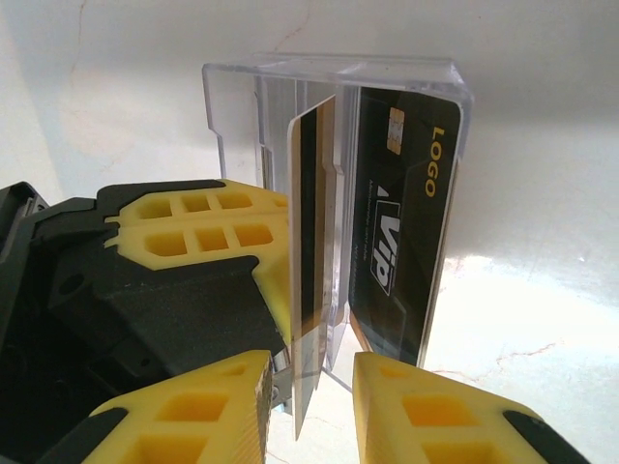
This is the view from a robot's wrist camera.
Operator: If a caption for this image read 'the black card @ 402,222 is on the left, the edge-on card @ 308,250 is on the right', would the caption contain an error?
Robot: yes
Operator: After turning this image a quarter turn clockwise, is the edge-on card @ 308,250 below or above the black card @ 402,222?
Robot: above
